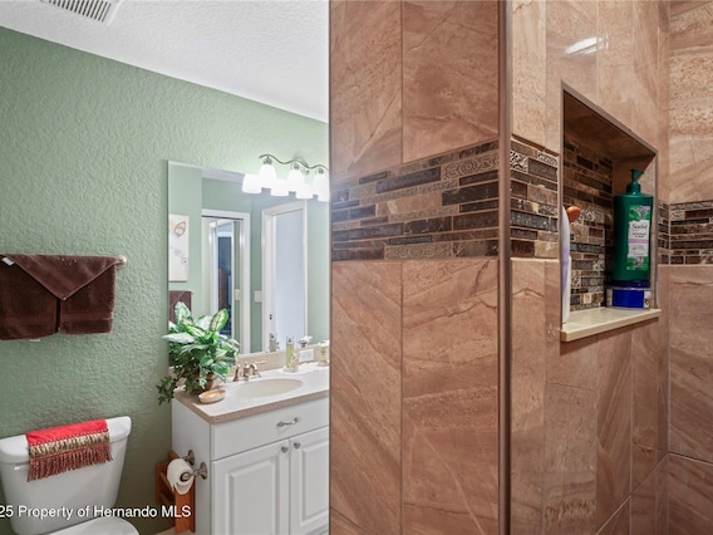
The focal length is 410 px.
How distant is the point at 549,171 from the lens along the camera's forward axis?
630 millimetres

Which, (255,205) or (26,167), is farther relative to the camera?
(255,205)

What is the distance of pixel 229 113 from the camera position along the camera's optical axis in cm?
231

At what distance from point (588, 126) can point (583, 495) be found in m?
0.78

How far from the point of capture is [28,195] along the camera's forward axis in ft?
5.79

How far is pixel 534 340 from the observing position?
589 mm

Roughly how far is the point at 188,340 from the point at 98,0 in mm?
1431

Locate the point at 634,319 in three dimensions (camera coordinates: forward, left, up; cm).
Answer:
(96, -67, -12)

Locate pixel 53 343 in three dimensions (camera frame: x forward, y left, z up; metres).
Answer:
(1.82, 1.31, -0.33)

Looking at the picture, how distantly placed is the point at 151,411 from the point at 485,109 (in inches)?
84.0

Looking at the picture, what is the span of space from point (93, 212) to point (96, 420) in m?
0.94

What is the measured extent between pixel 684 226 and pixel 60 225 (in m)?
2.38

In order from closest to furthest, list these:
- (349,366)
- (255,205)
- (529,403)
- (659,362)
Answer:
1. (529,403)
2. (349,366)
3. (659,362)
4. (255,205)

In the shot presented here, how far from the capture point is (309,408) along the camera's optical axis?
2059 mm

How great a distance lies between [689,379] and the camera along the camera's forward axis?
47.1 inches

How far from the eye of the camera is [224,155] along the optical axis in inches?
90.6

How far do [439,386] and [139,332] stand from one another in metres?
1.85

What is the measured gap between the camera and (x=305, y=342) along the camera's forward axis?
261cm

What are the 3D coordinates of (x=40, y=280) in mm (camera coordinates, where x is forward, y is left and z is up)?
(1737, 1304, -55)

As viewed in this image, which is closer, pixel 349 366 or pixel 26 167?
pixel 349 366

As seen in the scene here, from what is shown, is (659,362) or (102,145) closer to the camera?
(659,362)

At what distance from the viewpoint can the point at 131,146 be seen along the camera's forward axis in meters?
2.00

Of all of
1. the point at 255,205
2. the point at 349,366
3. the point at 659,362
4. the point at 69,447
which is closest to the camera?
the point at 349,366
